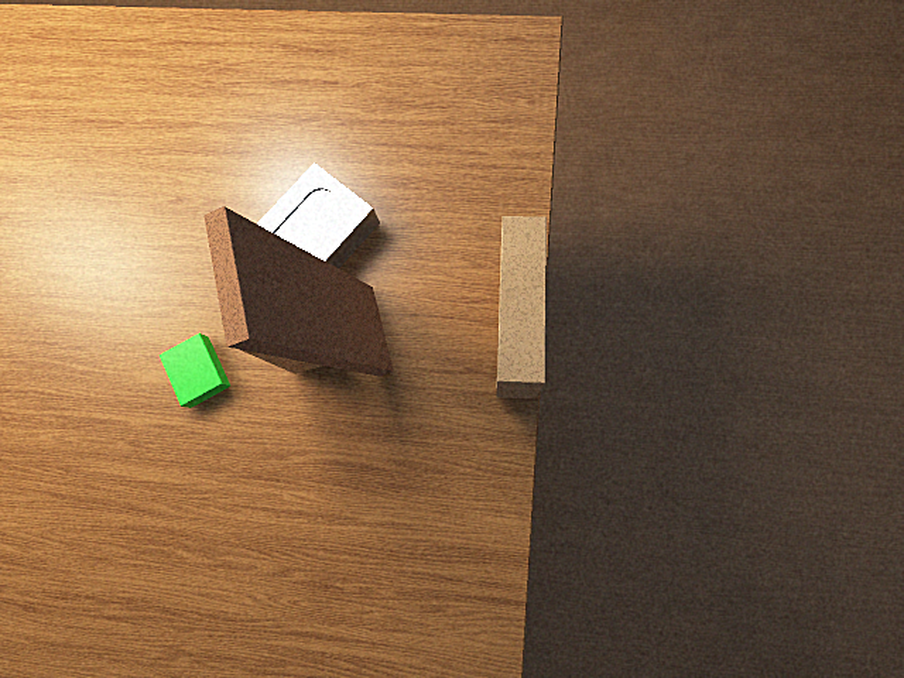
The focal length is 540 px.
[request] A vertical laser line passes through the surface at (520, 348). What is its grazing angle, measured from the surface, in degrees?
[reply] 90
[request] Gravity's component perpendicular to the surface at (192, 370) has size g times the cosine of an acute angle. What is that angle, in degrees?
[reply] 0
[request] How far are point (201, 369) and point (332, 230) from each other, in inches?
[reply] 8.5
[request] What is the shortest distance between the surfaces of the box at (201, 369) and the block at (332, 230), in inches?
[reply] 4.5
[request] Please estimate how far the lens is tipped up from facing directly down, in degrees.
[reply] 13
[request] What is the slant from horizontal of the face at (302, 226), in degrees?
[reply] 1
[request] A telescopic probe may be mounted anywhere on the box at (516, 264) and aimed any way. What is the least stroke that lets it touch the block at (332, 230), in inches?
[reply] 6.1
